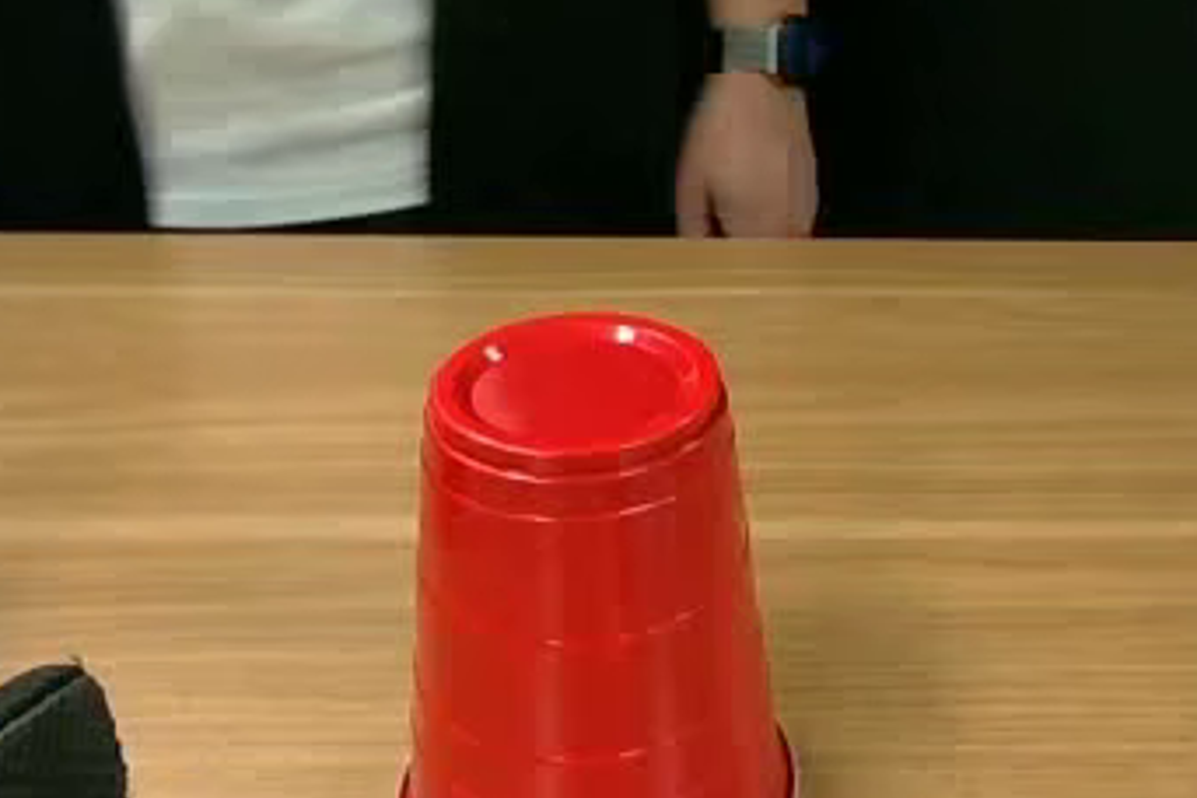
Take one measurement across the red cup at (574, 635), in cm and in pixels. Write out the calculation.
Real span ≈ 7.3 cm
Edge pixels: (418, 635), (761, 635)
Apparent span = 761 − 418 = 343 px
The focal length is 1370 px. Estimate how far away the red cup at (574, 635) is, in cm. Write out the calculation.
Depth = focal length × real span / apparent span = 1370 × 7.3 / 343 = 29.2 cm
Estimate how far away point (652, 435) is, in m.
0.265
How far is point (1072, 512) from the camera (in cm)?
44.2
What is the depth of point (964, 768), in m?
0.340
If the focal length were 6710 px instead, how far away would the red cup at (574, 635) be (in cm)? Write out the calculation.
Depth = focal length × real span / apparent span = 6710 × 7.3 / 343 = 142.8 cm
